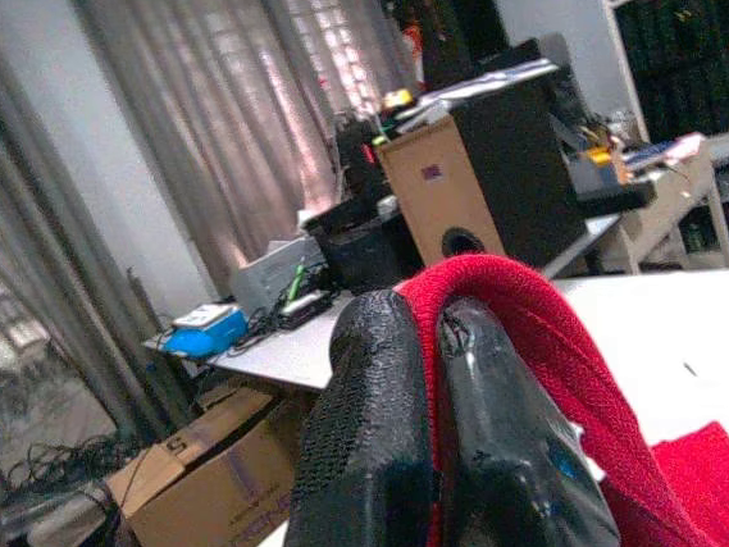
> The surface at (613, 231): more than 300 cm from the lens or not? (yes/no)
No.
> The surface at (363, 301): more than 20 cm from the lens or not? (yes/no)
No.
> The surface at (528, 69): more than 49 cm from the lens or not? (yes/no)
Yes.
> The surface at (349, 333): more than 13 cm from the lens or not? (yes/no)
No.
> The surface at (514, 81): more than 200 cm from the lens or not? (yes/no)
No.
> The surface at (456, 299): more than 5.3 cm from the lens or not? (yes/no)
Yes.
